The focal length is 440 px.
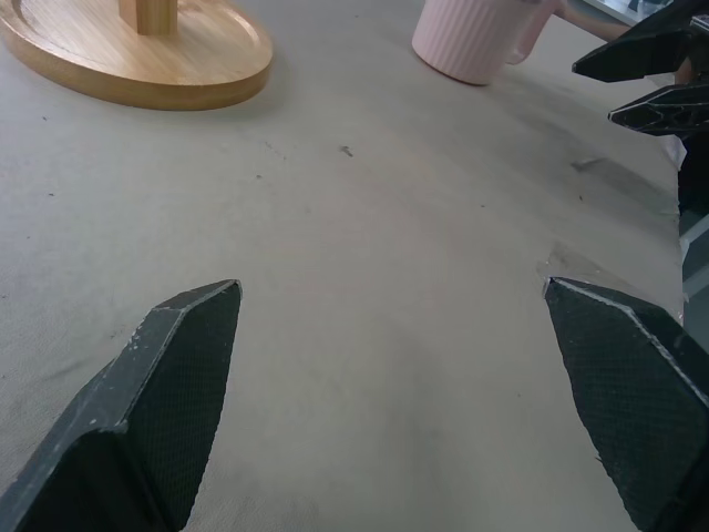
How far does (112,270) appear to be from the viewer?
0.431 ft

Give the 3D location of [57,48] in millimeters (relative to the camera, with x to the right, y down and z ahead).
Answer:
(-125, -92, 180)

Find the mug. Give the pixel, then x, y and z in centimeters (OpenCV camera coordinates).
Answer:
[475, 38], at (8.3, -15.9, 29.9)

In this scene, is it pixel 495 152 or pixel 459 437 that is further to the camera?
pixel 495 152

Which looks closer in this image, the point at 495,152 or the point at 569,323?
the point at 569,323

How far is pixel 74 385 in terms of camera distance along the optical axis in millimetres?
107

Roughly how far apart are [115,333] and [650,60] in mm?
322

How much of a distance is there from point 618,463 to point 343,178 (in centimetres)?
15.4

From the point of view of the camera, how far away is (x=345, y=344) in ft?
0.461

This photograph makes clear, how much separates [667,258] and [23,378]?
0.956ft

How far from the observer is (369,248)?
0.174 m

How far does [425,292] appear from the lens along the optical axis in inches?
6.59

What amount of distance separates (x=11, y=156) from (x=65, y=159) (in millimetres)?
16

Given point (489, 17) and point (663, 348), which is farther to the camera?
point (489, 17)

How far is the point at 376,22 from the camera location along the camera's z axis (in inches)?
14.07

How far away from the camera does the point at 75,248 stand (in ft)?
0.436

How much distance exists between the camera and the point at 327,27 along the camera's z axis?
12.54 inches

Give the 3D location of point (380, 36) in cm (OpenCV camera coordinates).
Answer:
(2.0, -18.2, 33.9)
